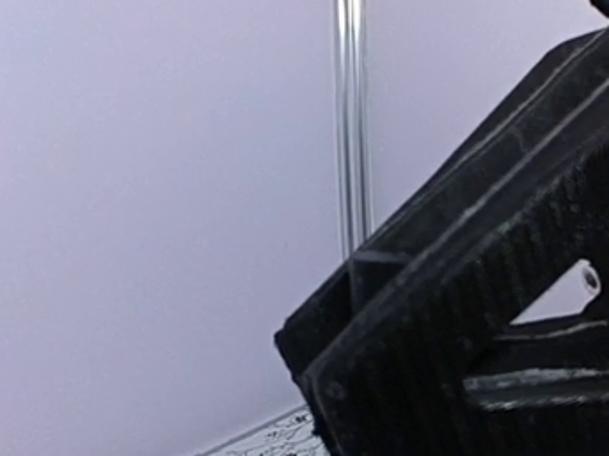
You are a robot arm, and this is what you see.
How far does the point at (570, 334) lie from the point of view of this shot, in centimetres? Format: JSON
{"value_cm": 8.4}
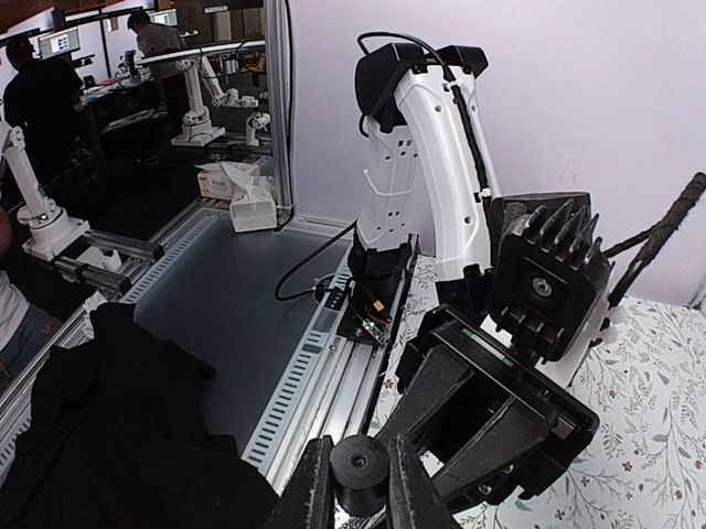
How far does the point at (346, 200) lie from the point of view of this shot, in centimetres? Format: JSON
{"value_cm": 79.2}
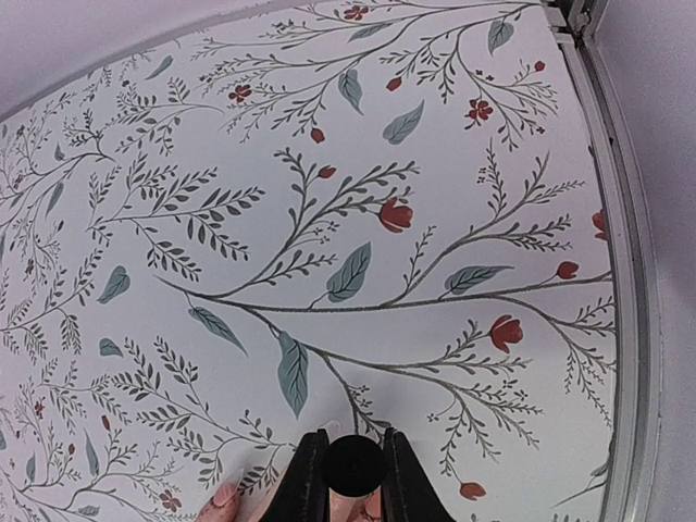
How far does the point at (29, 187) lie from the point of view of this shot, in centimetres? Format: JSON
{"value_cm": 24.5}
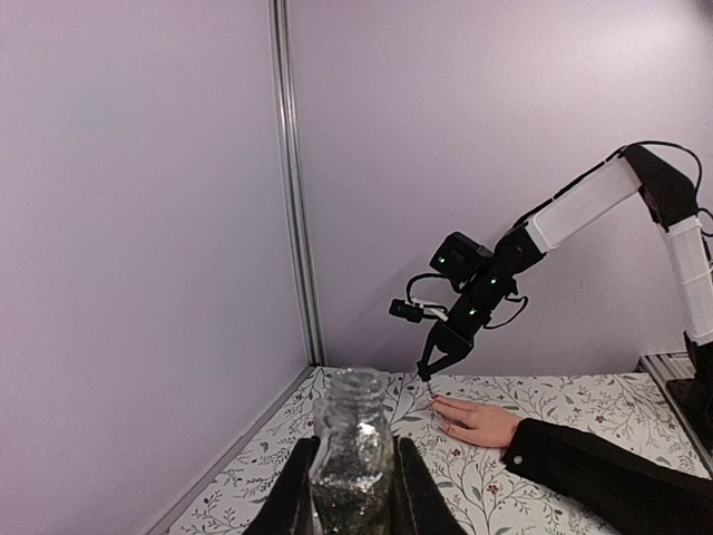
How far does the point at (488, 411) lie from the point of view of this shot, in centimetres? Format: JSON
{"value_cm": 52.5}
